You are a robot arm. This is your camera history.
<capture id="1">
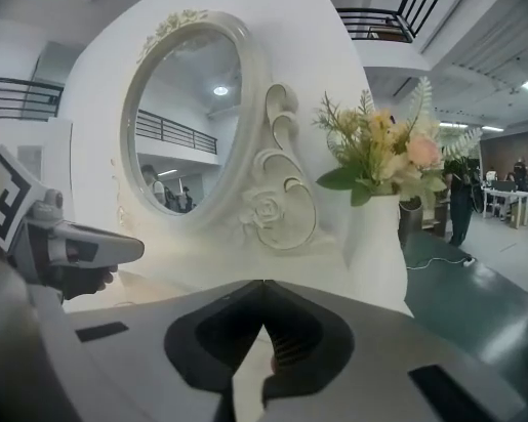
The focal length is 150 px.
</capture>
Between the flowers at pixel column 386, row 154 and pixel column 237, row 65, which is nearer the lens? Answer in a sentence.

Between pixel column 237, row 65 and the flowers at pixel column 386, row 154, the one that comes first in depth is the flowers at pixel column 386, row 154.

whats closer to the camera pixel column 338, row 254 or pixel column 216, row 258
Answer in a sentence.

Checking pixel column 338, row 254 against pixel column 216, row 258, the one with less depth is pixel column 338, row 254.

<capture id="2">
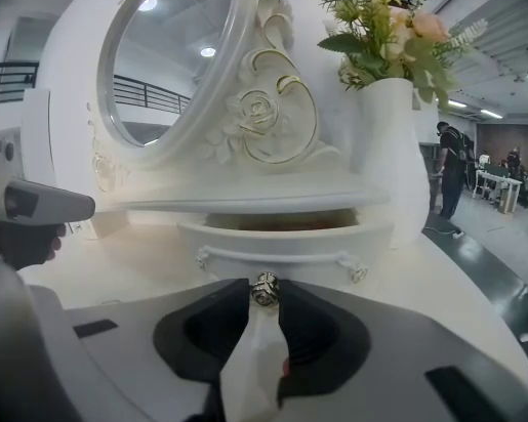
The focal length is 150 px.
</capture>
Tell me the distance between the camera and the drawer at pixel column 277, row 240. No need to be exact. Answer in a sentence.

Relative to the camera, the drawer at pixel column 277, row 240 sits at a depth of 106 millimetres.

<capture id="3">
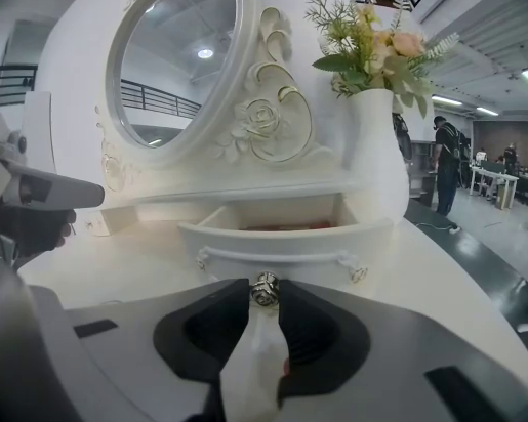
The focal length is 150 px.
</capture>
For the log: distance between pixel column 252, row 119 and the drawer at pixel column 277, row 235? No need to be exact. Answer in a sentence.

From pixel column 252, row 119 to the drawer at pixel column 277, row 235 it is 215 millimetres.

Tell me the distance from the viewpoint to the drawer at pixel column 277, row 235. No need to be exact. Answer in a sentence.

In this image, the depth of the drawer at pixel column 277, row 235 is roughly 107 millimetres.

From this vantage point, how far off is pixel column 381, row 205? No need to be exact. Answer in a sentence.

The picture puts pixel column 381, row 205 at a depth of 185 millimetres.

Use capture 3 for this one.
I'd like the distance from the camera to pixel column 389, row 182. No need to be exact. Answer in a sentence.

Pixel column 389, row 182 lies at roughly 174 millimetres from the camera.

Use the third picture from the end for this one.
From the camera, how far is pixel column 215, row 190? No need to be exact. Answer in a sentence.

The range from the camera to pixel column 215, row 190 is 296 millimetres.

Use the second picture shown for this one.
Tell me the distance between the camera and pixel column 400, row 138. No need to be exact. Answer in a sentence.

From where the picture was taken, pixel column 400, row 138 is about 127 millimetres away.

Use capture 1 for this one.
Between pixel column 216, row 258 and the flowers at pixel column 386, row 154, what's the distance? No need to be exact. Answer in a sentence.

From pixel column 216, row 258 to the flowers at pixel column 386, row 154 it is 347 millimetres.

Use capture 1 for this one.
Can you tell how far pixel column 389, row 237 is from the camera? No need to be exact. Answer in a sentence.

Looking through the camera, pixel column 389, row 237 is about 174 millimetres away.

